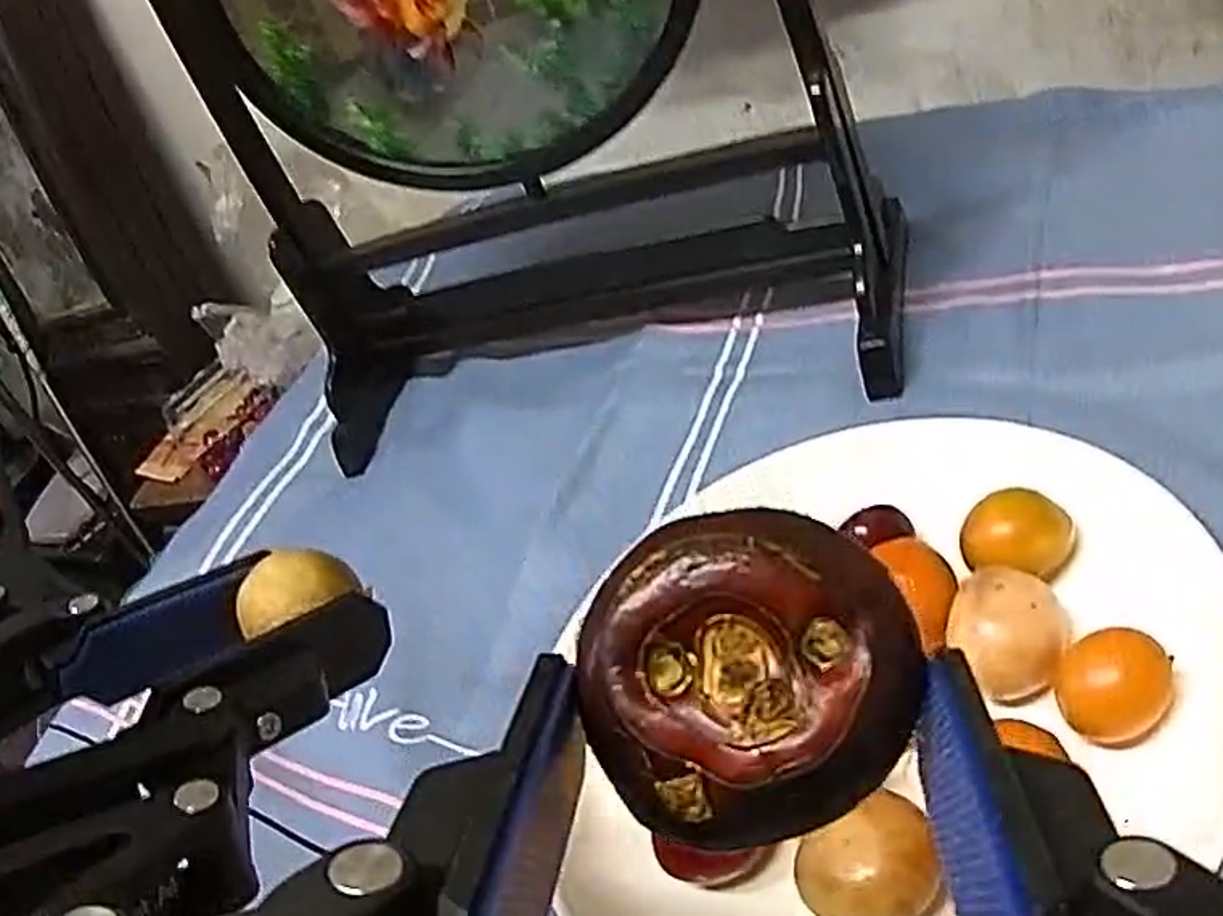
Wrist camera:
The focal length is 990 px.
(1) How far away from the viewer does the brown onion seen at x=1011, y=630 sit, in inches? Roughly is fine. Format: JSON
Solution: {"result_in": 12}
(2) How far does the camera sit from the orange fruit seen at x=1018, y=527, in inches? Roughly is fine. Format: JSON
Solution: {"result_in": 14}
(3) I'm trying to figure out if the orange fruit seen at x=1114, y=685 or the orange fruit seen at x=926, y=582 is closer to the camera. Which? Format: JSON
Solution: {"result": "orange fruit seen at x=1114, y=685"}
